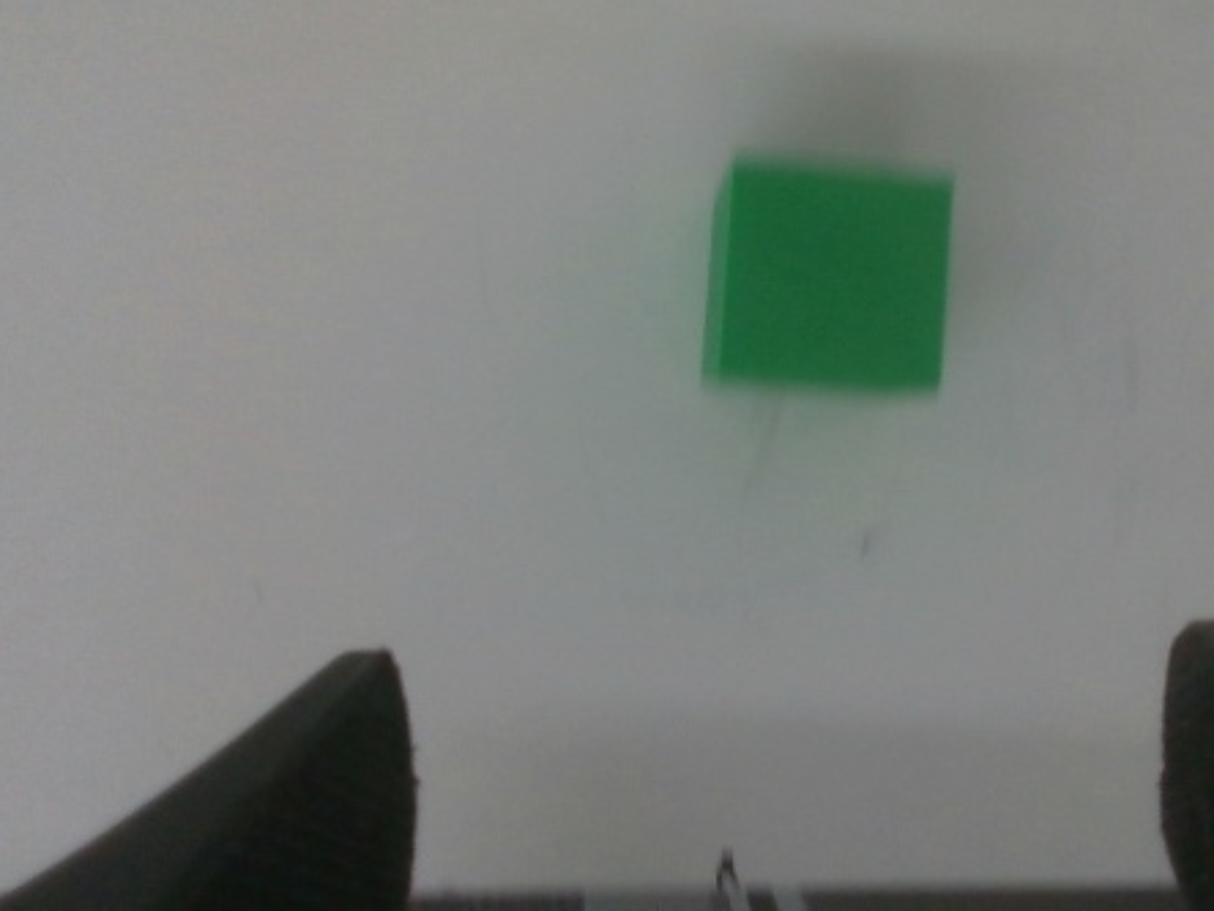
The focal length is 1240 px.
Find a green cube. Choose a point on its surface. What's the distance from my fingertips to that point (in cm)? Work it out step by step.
Where the fingertips would meet: pixel (799, 740), depth ≈ 11.9 cm
Green cube: pixel (829, 274), depth ≈ 26.7 cm
Ahead = object depth − fingertip depth = 26.7 − 11.9 = 14.8 cm
Right of the fingertips ≈ 1.2 cm
Down from the fingertips ≈ -6.2 cm
Straight-line distance = √(ahead² + right² + down²) = √(14.8² + 1.2² + (-6.2)²) = 16.1 cm
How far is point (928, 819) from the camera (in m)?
0.320
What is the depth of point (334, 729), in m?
0.100
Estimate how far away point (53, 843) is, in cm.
29.6
